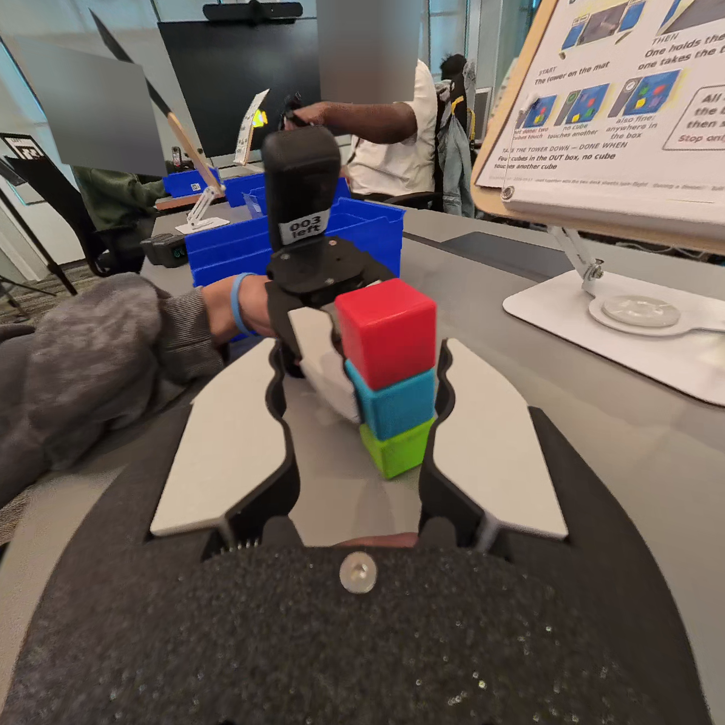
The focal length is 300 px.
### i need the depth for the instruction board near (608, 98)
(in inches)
approximately 9.0 in

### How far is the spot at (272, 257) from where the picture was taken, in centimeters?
approximately 23.7 cm

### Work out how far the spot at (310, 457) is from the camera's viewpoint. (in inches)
approximately 9.4 in

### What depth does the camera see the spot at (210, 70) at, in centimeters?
approximately 286.1 cm

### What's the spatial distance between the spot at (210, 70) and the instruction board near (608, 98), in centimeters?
approximately 400.2 cm

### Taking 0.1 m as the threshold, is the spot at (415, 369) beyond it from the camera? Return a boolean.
true

